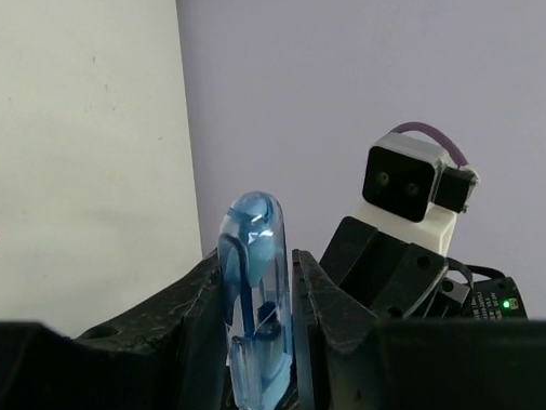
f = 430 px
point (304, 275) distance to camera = 113 mm
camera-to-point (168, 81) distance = 758 mm
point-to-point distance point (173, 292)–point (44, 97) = 427 mm
